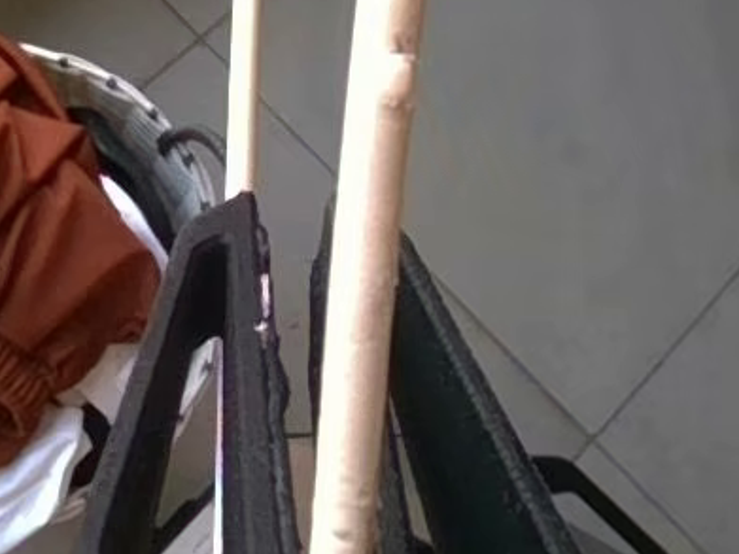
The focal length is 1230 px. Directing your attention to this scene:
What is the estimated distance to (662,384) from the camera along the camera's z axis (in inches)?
56.00

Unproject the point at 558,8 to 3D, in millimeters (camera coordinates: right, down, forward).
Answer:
(211, -311, 1483)

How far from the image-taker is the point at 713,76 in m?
1.534

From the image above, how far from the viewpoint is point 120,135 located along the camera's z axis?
3.068 ft

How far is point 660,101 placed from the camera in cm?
150.1

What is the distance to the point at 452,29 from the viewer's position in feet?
4.673

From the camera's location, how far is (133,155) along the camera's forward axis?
92.6cm

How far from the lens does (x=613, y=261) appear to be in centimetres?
143.5

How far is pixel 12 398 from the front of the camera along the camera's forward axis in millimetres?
783

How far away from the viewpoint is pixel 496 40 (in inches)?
56.95
